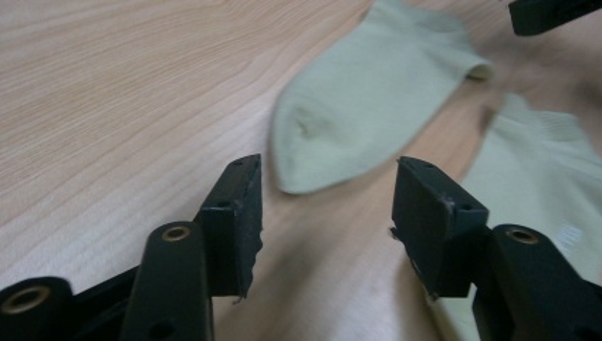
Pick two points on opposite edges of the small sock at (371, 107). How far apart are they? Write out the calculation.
Physical span ≈ 7.6 cm
Endpoints: (325, 51), (402, 145)
Apparent span = √((402 − 325)² + (145 − 51)²) = 122 px
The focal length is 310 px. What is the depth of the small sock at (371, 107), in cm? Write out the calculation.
Depth = focal length × physical span / apparent span = 310 × 7.6 / 122 = 19.3 cm
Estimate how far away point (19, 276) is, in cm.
11.0
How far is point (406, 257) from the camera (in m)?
0.143
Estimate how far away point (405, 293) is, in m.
0.135
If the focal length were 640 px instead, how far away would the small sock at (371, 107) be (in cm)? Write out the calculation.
Depth = focal length × physical span / apparent span = 640 × 7.6 / 122 = 39.9 cm
